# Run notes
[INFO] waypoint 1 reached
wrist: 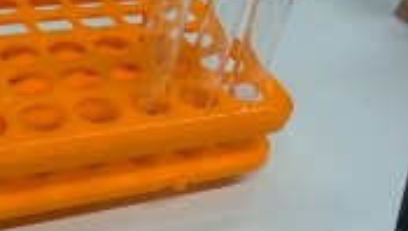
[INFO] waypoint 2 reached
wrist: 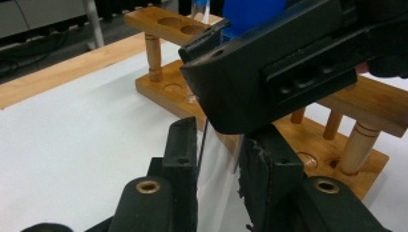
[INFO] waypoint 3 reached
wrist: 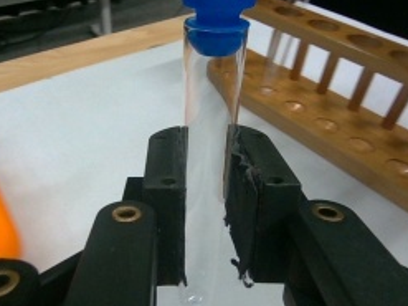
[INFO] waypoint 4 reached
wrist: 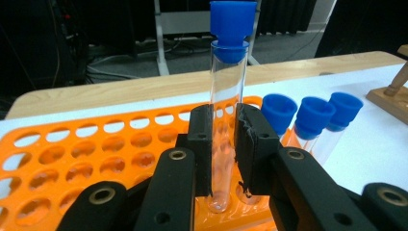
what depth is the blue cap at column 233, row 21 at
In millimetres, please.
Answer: 61
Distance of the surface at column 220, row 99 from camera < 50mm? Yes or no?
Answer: no
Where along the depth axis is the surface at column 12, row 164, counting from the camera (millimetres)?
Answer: 161
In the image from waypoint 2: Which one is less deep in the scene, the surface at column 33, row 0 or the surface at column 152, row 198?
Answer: surface at column 152, row 198
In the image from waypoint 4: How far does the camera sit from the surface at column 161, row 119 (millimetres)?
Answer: 208
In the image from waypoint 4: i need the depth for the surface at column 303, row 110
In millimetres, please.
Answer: 106
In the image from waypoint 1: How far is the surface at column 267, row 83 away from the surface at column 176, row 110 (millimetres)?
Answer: 45
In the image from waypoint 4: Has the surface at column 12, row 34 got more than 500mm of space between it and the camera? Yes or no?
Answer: yes
